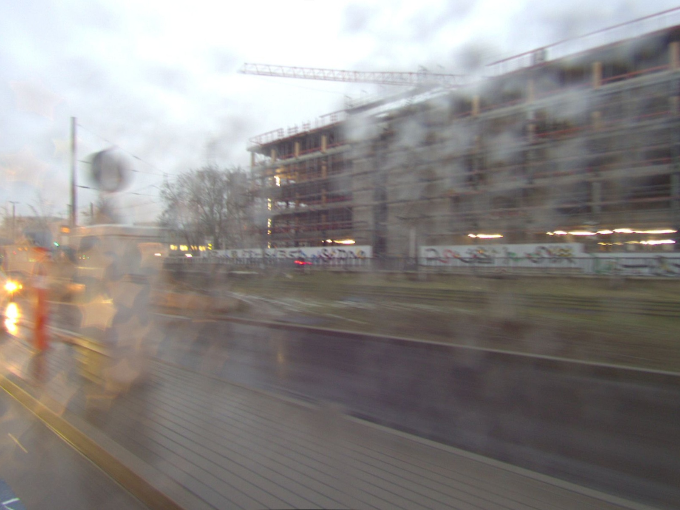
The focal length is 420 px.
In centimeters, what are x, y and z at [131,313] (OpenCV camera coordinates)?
(-804, 221, 1587)

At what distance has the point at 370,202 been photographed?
179 ft

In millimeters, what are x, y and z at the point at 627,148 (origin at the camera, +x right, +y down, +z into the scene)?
(26262, -9506, 40593)

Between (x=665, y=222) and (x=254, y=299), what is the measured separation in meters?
35.6

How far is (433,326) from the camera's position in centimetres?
914

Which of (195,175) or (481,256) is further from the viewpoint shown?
(481,256)

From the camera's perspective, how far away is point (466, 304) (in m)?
14.5

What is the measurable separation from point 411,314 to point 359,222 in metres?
44.0

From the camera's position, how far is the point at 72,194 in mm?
24693

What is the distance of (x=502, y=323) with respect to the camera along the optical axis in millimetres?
9569

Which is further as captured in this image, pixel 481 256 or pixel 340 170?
pixel 340 170

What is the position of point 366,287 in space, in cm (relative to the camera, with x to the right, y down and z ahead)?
(163, 194, 2661)

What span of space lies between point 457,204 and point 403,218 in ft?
21.3

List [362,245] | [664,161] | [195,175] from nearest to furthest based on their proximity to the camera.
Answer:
[195,175] → [664,161] → [362,245]

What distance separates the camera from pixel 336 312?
41.3 ft

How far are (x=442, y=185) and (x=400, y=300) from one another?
3451cm

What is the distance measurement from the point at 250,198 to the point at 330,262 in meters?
25.7

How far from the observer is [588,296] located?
18.7 metres

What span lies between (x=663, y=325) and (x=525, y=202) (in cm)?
3409

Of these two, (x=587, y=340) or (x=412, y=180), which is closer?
(x=587, y=340)

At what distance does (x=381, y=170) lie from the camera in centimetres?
5623

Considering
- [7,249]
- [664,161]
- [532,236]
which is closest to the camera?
[7,249]

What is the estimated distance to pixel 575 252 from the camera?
121 ft
